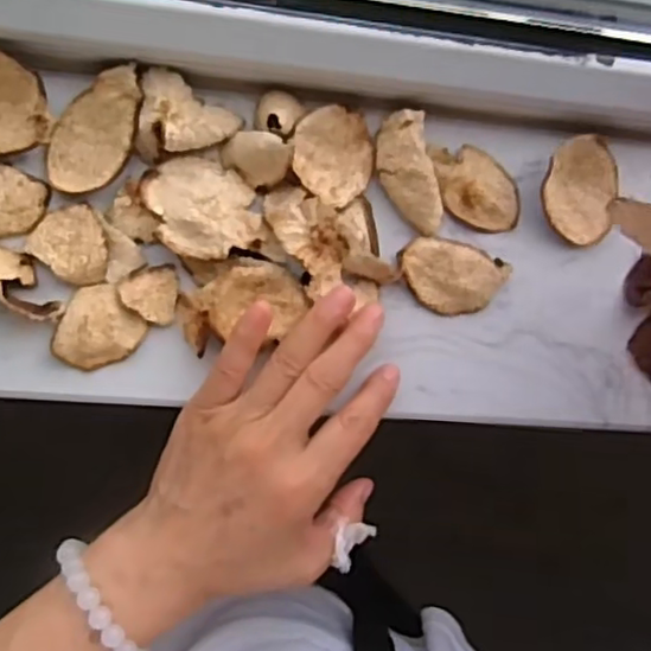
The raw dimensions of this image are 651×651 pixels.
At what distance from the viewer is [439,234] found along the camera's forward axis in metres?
0.384

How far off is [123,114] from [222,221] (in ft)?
0.217

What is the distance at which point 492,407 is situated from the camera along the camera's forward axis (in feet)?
1.296

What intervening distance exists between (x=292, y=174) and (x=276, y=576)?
0.618 ft

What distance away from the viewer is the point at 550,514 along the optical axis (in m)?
1.042

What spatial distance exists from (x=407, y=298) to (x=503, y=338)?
0.055 m

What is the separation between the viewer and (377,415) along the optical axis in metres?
0.352

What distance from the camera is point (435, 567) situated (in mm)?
1071

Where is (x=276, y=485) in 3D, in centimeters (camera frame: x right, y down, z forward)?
(-2.1, 6.9, 32.5)

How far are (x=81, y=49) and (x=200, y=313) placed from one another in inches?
4.98

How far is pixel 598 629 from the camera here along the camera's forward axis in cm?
99.5

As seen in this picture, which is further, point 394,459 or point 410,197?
point 394,459

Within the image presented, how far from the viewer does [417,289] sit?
1.250 ft

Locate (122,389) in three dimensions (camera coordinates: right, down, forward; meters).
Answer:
(-0.097, 0.031, 0.362)

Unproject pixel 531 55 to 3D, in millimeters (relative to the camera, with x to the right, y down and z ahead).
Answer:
(95, -124, 359)

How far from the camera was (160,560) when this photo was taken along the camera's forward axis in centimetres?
33.7

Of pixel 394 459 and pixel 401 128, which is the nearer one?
pixel 401 128

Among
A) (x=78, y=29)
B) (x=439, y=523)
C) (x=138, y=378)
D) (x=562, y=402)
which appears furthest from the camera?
(x=439, y=523)

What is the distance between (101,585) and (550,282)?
0.265 metres

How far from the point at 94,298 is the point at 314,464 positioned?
0.127 m

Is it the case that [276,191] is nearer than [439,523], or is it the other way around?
[276,191]

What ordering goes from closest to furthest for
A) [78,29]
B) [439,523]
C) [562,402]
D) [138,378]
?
1. [78,29]
2. [138,378]
3. [562,402]
4. [439,523]

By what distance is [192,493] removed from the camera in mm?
342
